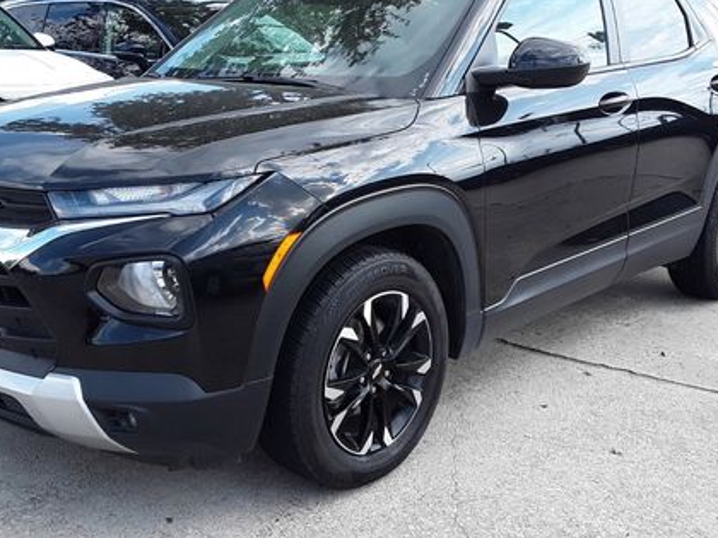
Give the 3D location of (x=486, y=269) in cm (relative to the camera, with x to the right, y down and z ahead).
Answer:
(45, 0, 305)

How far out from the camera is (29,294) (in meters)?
2.23

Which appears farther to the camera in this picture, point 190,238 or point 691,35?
point 691,35

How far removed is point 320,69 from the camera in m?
3.15

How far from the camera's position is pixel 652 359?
3989 millimetres

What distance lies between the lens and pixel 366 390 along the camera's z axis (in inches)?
107

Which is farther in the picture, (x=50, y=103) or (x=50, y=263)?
(x=50, y=103)

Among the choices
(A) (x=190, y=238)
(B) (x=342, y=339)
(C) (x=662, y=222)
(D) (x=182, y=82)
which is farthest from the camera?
(C) (x=662, y=222)

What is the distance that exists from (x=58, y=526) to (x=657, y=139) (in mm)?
2907

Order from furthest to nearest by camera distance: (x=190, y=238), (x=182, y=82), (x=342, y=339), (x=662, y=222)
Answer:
(x=662, y=222)
(x=182, y=82)
(x=342, y=339)
(x=190, y=238)

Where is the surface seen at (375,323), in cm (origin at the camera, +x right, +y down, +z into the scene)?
(5, 17, 270)

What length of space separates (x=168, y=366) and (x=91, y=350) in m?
0.21

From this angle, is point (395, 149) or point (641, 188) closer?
point (395, 149)

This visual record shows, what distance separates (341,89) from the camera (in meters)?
2.97

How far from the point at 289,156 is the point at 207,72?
1254mm

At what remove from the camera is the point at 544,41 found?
9.52 ft

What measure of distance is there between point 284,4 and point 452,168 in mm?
1323

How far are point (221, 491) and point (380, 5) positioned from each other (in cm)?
189

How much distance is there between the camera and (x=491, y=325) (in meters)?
3.16

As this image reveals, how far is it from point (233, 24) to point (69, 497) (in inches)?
84.3

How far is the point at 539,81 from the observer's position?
284cm

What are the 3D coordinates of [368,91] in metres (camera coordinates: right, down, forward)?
(0.03, -0.62, 2.96)

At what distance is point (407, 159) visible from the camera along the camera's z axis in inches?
106
